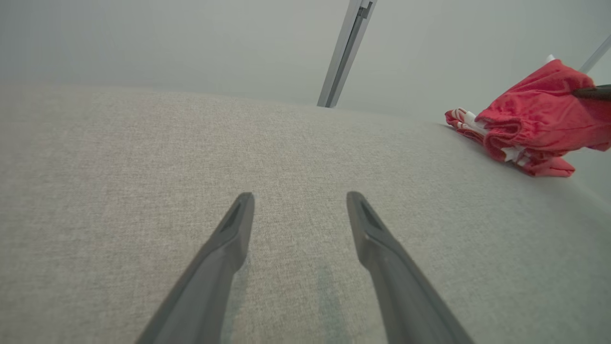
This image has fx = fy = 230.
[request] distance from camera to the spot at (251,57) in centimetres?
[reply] 52.5
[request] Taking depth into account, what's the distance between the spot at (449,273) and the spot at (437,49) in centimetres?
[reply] 71.6
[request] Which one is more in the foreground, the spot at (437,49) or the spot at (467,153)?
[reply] spot at (467,153)
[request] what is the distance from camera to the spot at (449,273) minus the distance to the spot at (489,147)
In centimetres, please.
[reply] -20.7
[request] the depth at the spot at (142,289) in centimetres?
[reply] 10.4
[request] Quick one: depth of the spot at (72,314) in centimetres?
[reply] 9.0
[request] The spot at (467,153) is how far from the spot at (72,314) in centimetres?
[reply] 42.6
